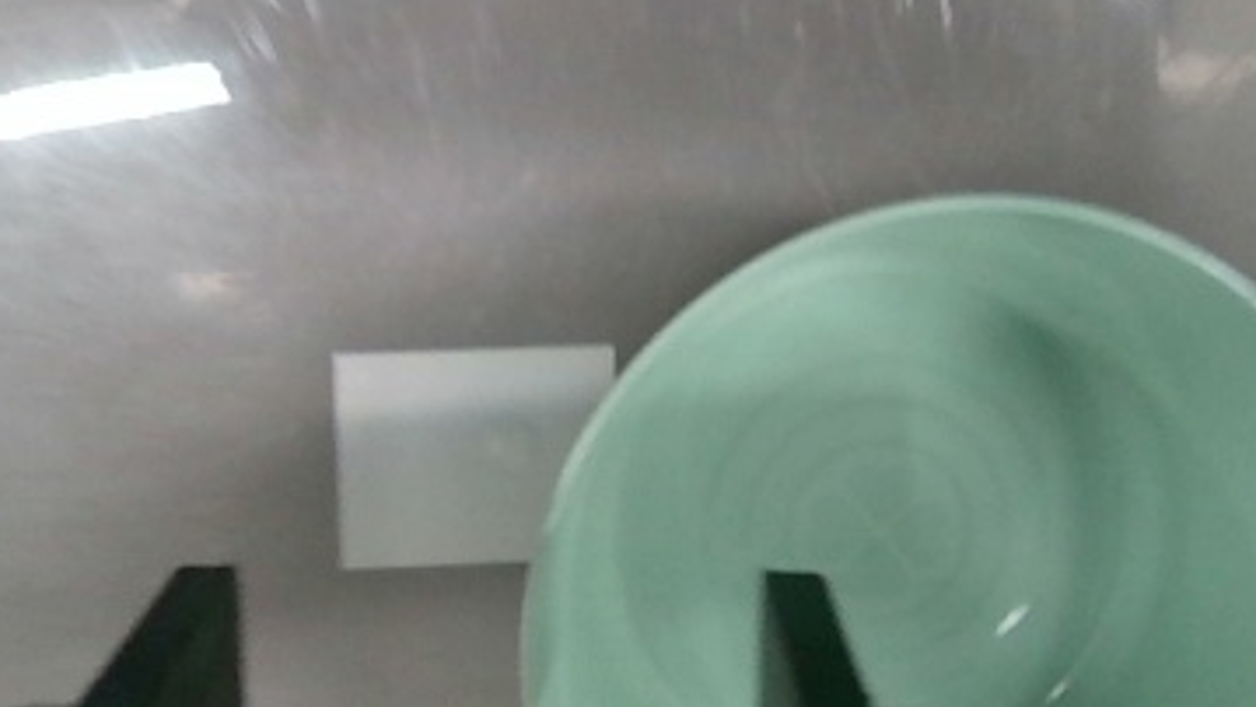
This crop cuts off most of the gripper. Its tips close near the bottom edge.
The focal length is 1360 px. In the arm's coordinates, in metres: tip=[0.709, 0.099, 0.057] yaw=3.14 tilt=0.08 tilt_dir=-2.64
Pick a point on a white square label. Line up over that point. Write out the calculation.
White square label: at (467, 453)
Spot straight below the gripper: (494, 542)
Error right in the image ≈ -0.004 m
Error up in the image ≈ 0.016 m
Image right, in the arm's axes = (cos(yaw), sin(yaw)) = (cos(3.14), sin(3.14)) = (-1.000, 0.002)
Image up, in the arm's axes = (-sin(yaw), cos(yaw)) = (-0.002, -1.000)
Move = error right * image right + error up * image up = -0.004 * (-1.000, 0.002) + 0.016 * (-0.002, -1.000) = (0.004, -0.016) m
Goal = tip + move = (0.709, 0.099) + (0.004, -0.016) = (0.713, 0.083) m
Length of the move = sqrt(0.004^2 + (-0.016)^2) = 0.016 m
Lined up to begin with (within 0.02 m)? 0.016 < 0.02, so yes
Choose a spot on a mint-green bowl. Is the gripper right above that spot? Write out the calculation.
Mint-green bowl: at (991, 544)
Spot straight below the gripper: (494, 542)
Error right in the image ≈ 0.083 m
Error up in the image ≈ -0.004 m
Image right, in the arm's axes = (cos(yaw), sin(yaw)) = (cos(3.14), sin(3.14)) = (-1.000, 0.002)
Image up, in the arm's axes = (-sin(yaw), cos(yaw)) = (-0.002, -1.000)
Move = error right * image right + error up * image up = 0.083 * (-1.000, 0.002) + (-0.004) * (-0.002, -1.000) = (-0.083, 0.004) m
Goal = tip + move = (0.709, 0.099) + (-0.083, 0.004) = (0.626, 0.103) m
Length of the move = sqrt((-0.083)^2 + 0.004^2) = 0.083 m
Lined up (within 0.02 m)? 0.083 >= 0.02, so no
